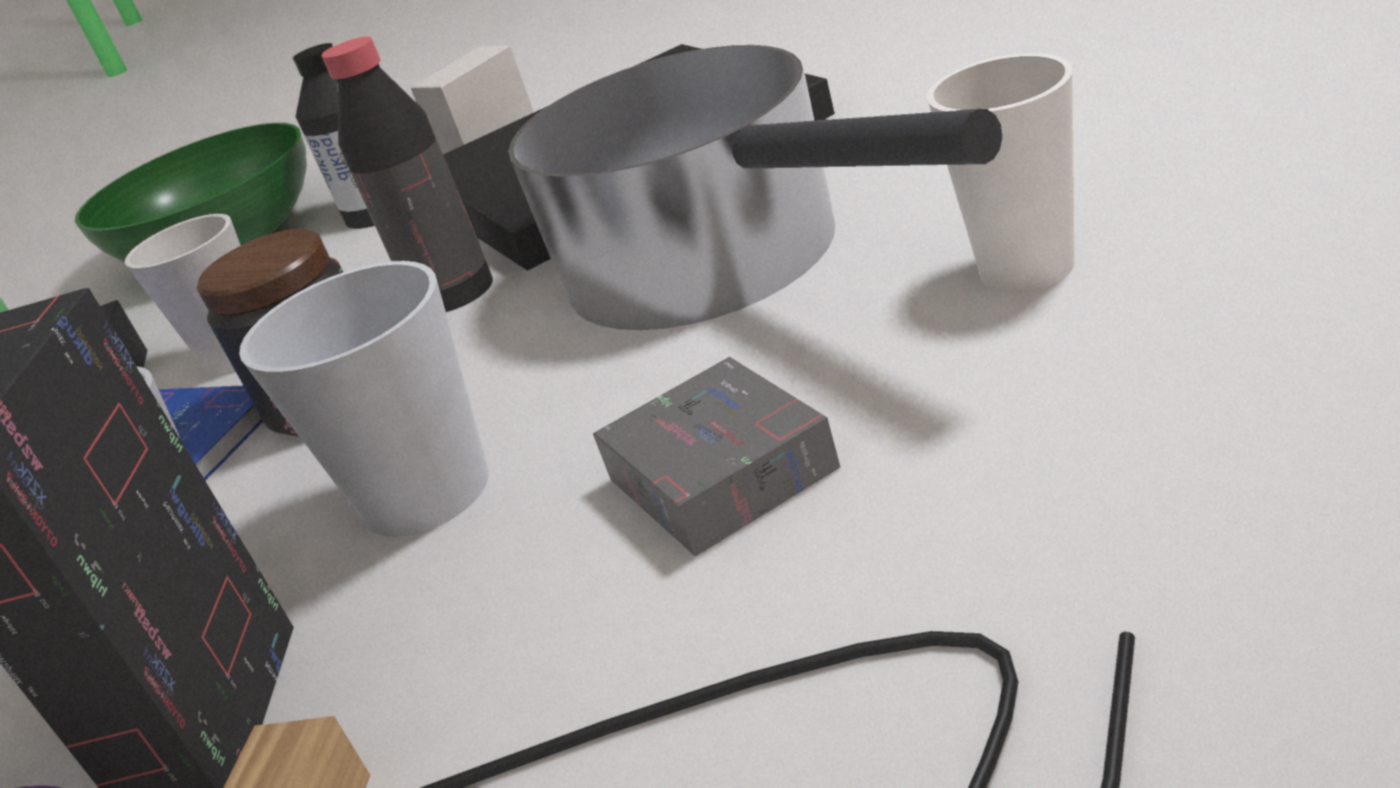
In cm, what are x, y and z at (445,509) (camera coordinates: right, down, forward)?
(-11.7, 5.3, 58.1)

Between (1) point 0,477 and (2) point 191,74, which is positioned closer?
(1) point 0,477

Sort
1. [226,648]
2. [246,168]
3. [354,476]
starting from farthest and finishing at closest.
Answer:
1. [246,168]
2. [354,476]
3. [226,648]

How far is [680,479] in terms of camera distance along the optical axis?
1.681 feet

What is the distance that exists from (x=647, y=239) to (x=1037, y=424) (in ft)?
0.756

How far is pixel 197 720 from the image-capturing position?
454mm

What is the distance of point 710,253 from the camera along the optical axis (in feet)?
2.156

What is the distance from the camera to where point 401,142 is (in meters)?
0.724

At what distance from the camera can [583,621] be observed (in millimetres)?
499

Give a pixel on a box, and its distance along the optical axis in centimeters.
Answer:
(473, 96), 97.3 centimeters

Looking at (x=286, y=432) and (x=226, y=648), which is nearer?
(x=226, y=648)

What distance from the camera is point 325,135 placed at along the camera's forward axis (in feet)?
2.963

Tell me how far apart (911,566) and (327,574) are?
0.888 feet

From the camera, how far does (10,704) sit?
1.832 feet

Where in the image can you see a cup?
[1025,171]

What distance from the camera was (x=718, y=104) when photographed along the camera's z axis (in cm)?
77.6

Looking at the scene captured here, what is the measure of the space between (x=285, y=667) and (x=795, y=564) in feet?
0.718

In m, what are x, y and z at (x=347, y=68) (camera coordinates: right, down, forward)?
(-0.198, -0.183, 0.708)

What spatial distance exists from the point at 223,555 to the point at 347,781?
0.375ft
